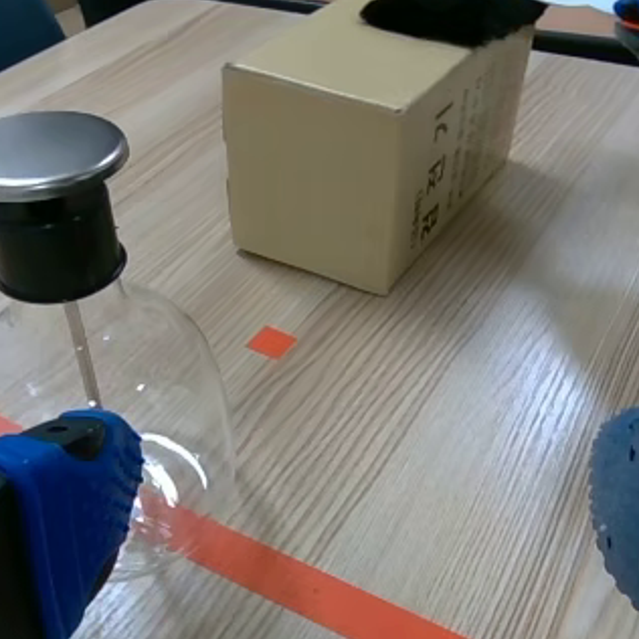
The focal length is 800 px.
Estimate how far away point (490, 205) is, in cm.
47.8
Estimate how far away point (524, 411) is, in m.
0.35
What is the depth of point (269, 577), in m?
0.30
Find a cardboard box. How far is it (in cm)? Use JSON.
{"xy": [367, 132], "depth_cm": 35.7}
